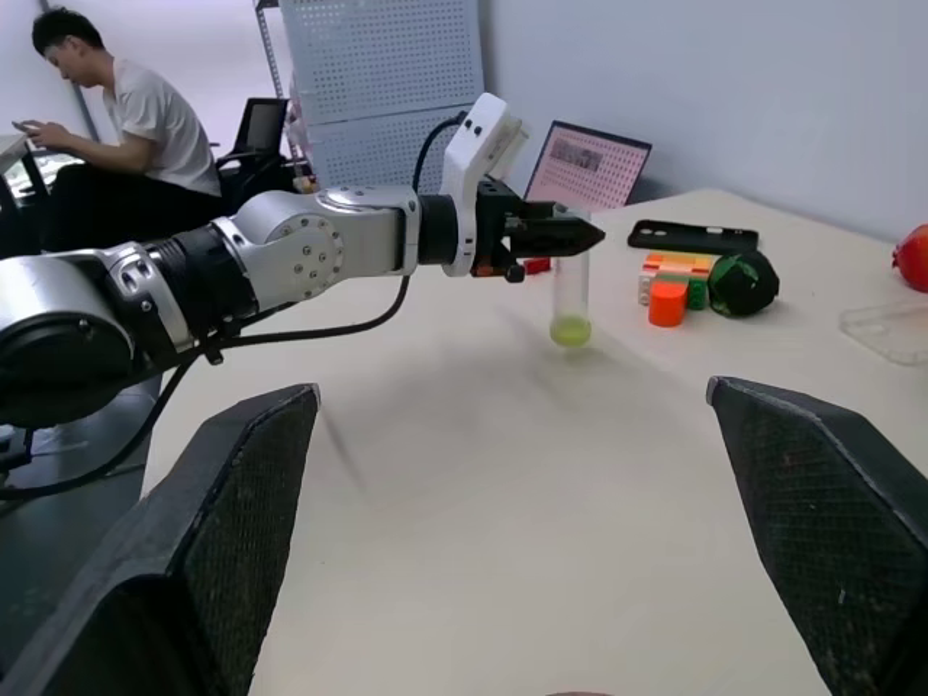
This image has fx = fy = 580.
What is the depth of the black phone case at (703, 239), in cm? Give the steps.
True span ≈ 14.2 cm
Opposite edges: (632, 233), (757, 245)
Span in the image = √((757 - 632)² + (245 - 233)²) = 126 px
Depth = focal length × true span / span in the image = 580 × 14.2 / 126 = 65.4 cm
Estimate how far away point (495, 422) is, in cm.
42.2
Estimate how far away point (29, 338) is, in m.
0.25
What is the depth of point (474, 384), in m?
0.47
